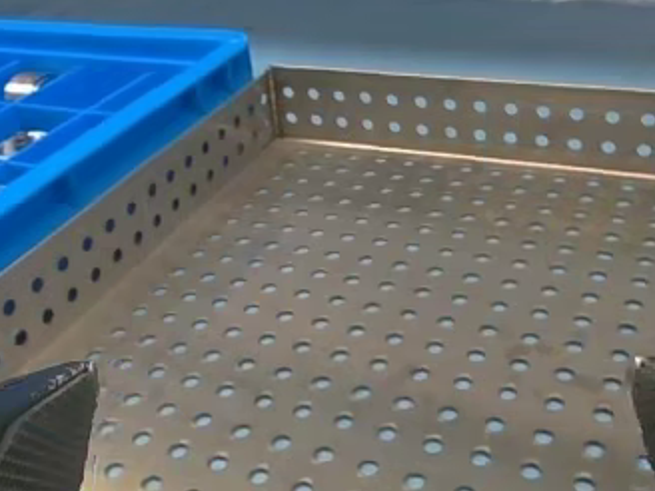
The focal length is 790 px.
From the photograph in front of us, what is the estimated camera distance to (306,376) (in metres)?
0.29

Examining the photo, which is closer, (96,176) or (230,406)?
(230,406)

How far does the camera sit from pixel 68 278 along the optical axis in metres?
0.34

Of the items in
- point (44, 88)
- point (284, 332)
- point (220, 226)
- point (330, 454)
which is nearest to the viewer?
point (330, 454)

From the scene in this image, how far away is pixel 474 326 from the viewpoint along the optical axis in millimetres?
309

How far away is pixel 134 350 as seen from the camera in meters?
0.32

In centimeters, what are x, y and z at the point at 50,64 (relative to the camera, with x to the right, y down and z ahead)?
(-18.9, -12.3, 53.1)

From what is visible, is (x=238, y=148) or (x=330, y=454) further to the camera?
(x=238, y=148)

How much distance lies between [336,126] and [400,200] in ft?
0.27

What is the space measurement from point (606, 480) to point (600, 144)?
20.5 cm

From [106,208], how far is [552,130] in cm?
22.1

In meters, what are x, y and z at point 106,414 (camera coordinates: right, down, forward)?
(-0.083, 0.063, 0.288)

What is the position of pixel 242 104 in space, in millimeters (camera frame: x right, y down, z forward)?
(-49, -79, 447)

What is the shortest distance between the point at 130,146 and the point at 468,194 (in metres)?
0.17

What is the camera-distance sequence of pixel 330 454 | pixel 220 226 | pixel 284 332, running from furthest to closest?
pixel 220 226 > pixel 284 332 > pixel 330 454

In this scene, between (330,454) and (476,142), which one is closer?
(330,454)

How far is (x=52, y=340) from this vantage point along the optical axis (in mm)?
330

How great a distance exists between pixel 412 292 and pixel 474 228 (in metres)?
0.06

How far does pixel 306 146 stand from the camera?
0.47 m

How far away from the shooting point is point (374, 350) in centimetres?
30.2

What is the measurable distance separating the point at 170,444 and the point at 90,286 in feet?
0.35

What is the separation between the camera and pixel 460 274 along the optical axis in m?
0.34

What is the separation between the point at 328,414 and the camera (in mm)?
275
